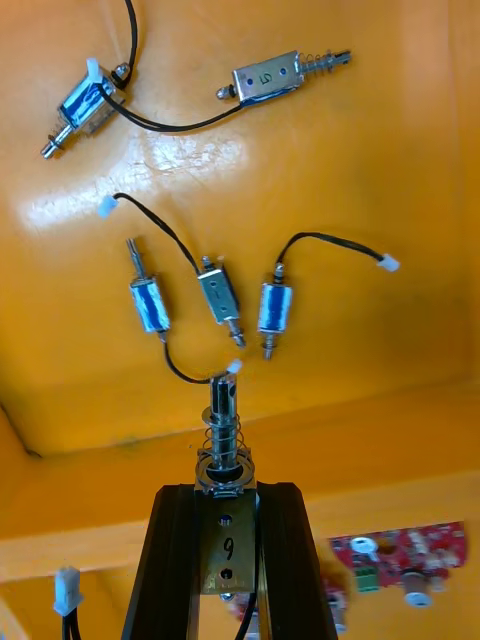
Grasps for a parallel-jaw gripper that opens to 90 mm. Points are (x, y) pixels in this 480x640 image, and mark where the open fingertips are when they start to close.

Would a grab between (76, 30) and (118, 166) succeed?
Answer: Yes

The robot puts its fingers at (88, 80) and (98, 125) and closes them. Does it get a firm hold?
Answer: No

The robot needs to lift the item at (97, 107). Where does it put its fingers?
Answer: [[78, 48], [107, 153]]

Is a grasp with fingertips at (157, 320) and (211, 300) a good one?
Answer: No

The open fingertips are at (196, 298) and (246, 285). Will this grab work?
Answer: Yes

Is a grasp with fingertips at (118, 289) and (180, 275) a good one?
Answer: Yes

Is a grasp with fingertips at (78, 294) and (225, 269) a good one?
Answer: No

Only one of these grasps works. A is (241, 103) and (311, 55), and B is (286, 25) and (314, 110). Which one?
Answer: B

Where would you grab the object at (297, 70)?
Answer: [[264, 35], [286, 121]]

